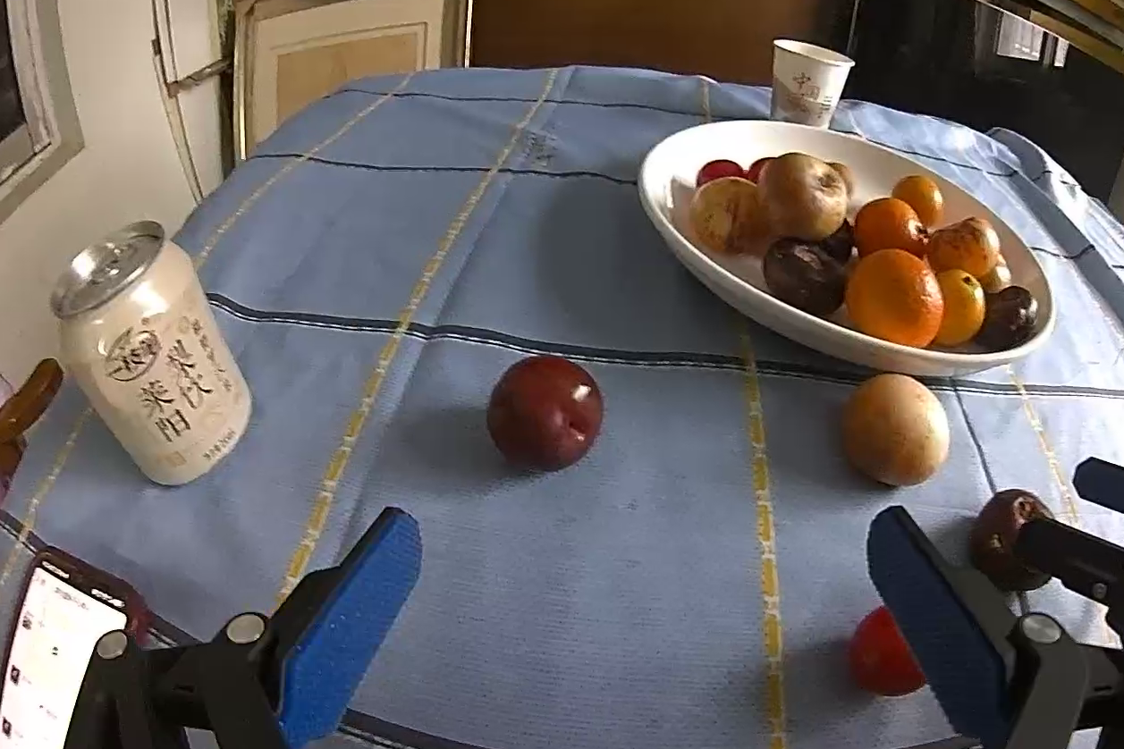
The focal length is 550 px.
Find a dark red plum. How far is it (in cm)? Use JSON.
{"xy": [544, 412], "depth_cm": 17.6}
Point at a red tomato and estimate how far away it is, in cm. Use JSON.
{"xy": [879, 653], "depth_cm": 13.1}
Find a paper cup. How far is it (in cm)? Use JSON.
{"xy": [809, 79], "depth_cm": 41.0}
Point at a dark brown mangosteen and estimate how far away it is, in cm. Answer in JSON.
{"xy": [1004, 542], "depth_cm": 16.2}
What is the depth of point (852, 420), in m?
0.199
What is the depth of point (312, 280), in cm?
25.6
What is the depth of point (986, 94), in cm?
105.5
